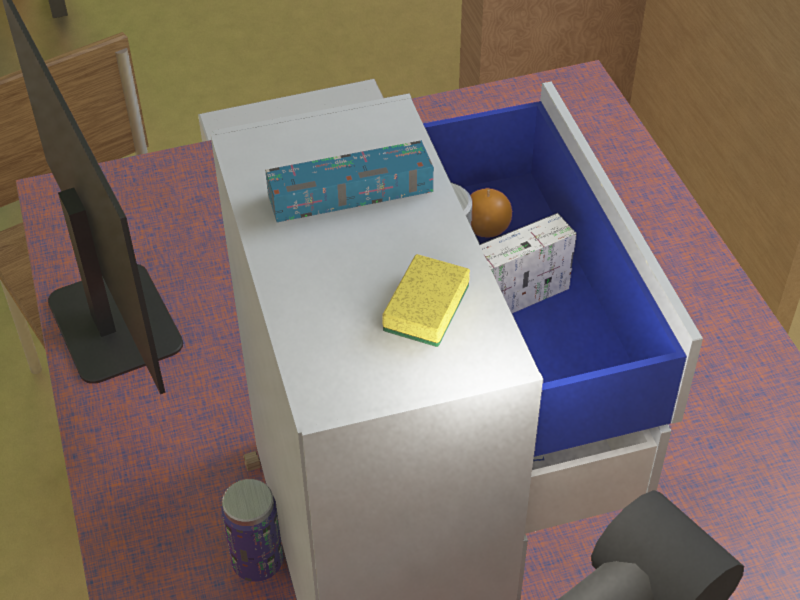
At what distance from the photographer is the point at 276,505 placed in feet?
5.838

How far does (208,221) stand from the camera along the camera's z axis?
2281 mm

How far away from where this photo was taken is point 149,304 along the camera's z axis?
2135mm

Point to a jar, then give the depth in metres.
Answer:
(252, 530), 1.697 metres

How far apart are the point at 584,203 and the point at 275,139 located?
364mm

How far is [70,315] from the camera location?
2.120 meters

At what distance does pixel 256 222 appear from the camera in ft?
4.611

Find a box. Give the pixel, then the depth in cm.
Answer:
(349,181), 139.3 cm

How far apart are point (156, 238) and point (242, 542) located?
0.716 meters

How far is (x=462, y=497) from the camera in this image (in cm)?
136.7

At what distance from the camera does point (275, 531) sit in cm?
173.7

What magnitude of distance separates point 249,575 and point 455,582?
1.302 ft

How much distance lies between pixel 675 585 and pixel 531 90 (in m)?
1.451

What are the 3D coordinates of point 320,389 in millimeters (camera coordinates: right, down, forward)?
(-76, 86, 1249)

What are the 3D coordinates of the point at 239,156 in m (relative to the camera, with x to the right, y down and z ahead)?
(-0.182, -0.163, 1.478)

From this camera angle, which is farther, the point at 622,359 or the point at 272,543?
the point at 272,543

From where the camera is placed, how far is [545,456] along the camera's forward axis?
5.108ft

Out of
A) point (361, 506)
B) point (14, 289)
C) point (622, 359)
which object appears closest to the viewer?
point (361, 506)

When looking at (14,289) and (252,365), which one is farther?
(14,289)
